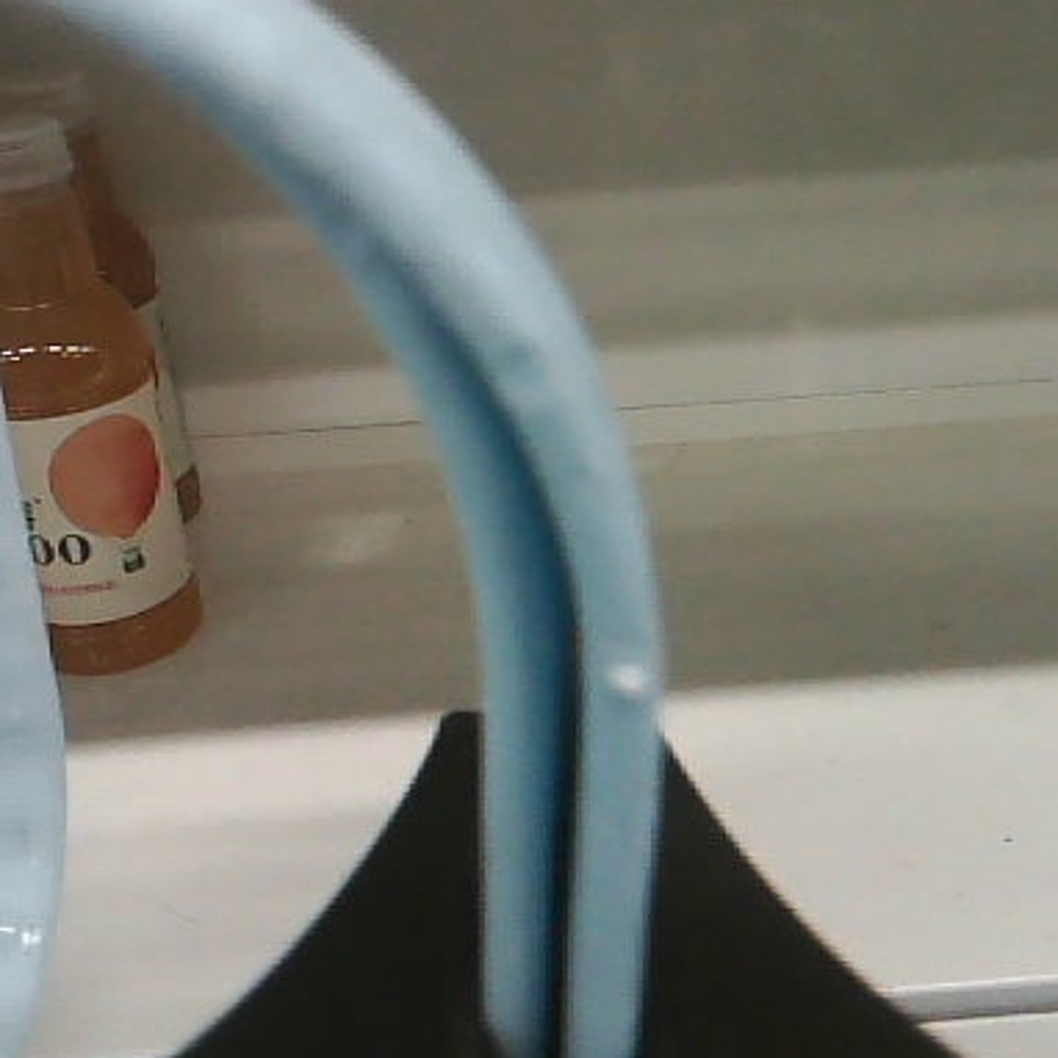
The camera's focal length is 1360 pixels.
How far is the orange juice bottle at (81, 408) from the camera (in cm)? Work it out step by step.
Real span ≈ 19.1 cm
Endpoints: (23, 117), (133, 665)
Apparent span = √((133 − 23)² + (665 − 117)²) = 559 px
Depth = focal length × real span ÷ apparent span = 1360 × 19.1 ÷ 559 = 46.5 cm
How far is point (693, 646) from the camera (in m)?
0.484
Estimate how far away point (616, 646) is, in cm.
8.1
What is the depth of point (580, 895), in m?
0.077
